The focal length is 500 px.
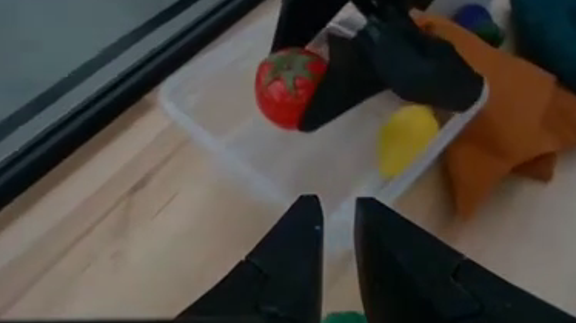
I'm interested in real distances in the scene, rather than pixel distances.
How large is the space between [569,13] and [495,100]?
0.145 meters

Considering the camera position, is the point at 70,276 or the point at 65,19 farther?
the point at 65,19

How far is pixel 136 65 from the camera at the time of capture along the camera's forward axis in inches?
16.61

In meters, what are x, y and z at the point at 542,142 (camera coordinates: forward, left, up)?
(0.334, -0.172, 0.013)

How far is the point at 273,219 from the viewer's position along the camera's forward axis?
13.65 inches

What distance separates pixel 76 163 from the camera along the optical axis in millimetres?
380

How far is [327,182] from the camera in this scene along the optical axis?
36.5 centimetres

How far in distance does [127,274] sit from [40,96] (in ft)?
5.453

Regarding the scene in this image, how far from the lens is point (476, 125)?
0.338 metres

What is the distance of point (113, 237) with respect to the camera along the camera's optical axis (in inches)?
13.41

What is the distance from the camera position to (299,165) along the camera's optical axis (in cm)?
37.5

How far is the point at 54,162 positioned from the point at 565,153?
38.7 centimetres

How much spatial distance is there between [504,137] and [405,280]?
284 mm

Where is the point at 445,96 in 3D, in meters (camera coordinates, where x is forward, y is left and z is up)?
(0.242, -0.077, 0.032)

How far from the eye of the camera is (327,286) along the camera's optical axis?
12.40 inches

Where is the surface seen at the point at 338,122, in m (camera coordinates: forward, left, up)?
(0.401, -0.040, 0.032)

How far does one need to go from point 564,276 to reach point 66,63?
6.293 feet

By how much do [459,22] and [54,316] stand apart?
404 mm

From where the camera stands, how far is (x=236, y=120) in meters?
0.404

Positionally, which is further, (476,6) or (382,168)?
(476,6)

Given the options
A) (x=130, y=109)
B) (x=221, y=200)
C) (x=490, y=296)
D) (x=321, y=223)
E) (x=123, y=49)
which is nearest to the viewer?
(x=490, y=296)

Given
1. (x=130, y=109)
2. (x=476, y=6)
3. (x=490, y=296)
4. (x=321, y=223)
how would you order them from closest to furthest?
(x=490, y=296) → (x=321, y=223) → (x=130, y=109) → (x=476, y=6)

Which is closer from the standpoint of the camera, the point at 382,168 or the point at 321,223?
the point at 321,223
